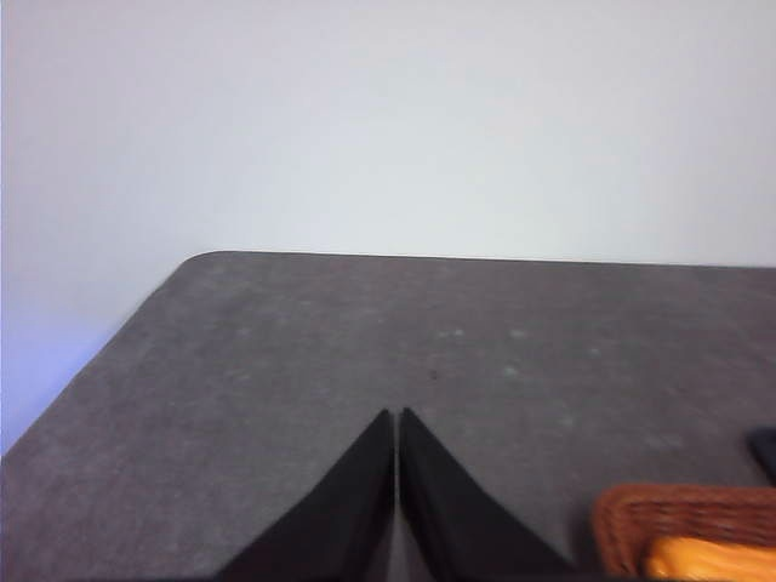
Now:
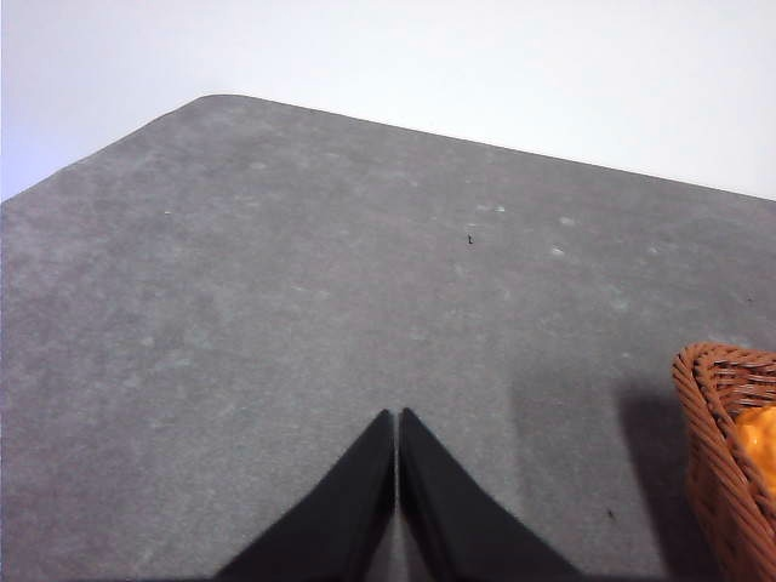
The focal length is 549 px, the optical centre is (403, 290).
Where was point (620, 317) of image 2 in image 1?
[567, 433]
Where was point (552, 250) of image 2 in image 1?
[506, 370]
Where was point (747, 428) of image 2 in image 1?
[653, 561]
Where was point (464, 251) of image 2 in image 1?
[430, 389]
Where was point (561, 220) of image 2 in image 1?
[512, 333]
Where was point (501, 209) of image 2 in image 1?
[459, 332]
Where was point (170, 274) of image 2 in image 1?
[183, 474]
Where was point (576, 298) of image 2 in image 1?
[529, 421]
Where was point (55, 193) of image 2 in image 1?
[75, 406]
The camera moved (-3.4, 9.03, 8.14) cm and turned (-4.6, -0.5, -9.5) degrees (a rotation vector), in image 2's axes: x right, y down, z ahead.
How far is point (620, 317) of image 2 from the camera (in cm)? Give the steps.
In image 1: (567, 433)
Lens distortion: small
Without the rotation = (567, 433) rotated by (4.6, 0.5, 9.5) degrees = (547, 412)
Shift in y = 412 - 317 = 95 px
Pixels from centre = 412 - 290 = 122 px
Depth = (focal length * move down - pixels from centre * move ahead) / shift = (549 * 9.03 - 122 * 8.14) / 95 = (4957.47 - 993.08) / 95 = 3964.39 / 95 = 41.7 cm
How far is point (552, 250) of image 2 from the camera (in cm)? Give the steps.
In image 1: (506, 370)
Lens distortion: small
Without the rotation = (506, 370) rotated by (4.6, 0.5, 9.5) degrees = (499, 342)
Shift in y = 342 - 250 = 92 px
Pixels from centre = 342 - 290 = 52 px
Depth = (focal length * move down - pixels from centre * move ahead) / shift = (549 * 9.03 - 52 * 8.14) / 92 = (4957.47 - 423.28) / 92 = 4534.19 / 92 = 49.3 cm
